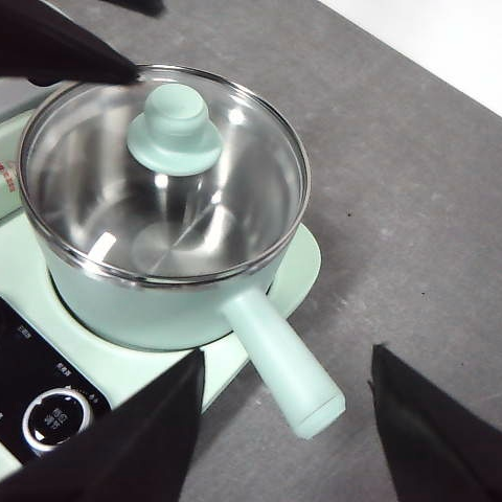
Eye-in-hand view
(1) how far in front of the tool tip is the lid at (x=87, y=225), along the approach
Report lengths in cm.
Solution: Around 14.3cm
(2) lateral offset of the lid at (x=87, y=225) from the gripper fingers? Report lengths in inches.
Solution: 4.4in to the left
